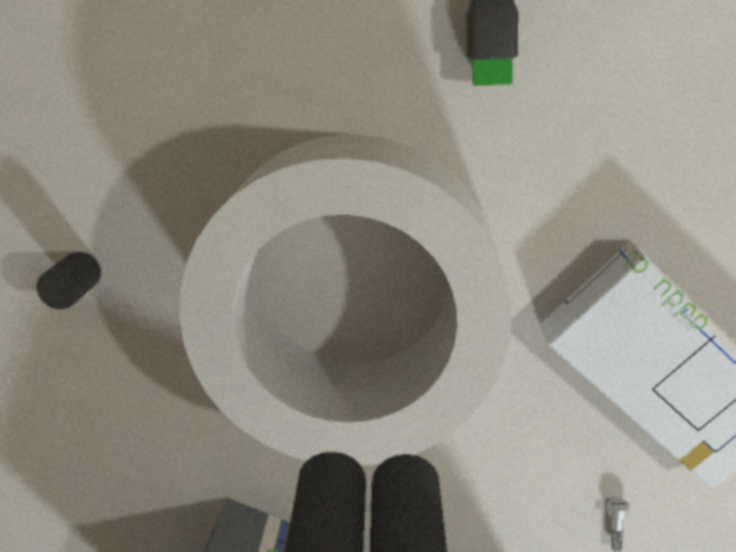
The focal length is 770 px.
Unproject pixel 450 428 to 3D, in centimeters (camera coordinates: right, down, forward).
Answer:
(2.9, 5.4, 27.0)

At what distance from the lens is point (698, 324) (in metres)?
0.282

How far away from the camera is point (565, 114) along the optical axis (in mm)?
279

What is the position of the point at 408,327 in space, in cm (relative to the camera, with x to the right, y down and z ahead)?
(1.6, 2.1, 31.0)

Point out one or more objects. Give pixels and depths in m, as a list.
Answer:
- cap [68, 279]: 0.286 m
- box [670, 367]: 0.288 m
- plug [492, 40]: 0.255 m
- bolt [618, 517]: 0.324 m

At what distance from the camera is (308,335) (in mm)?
313

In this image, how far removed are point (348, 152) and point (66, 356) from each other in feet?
0.519

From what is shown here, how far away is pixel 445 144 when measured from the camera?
28.5 cm

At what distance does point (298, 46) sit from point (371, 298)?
0.100m

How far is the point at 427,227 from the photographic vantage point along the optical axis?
246mm

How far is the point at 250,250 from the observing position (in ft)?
0.825

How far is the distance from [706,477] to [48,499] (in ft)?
0.928

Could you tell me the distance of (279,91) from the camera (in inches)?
11.07

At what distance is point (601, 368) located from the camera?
0.950 ft

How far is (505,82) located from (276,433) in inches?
5.79
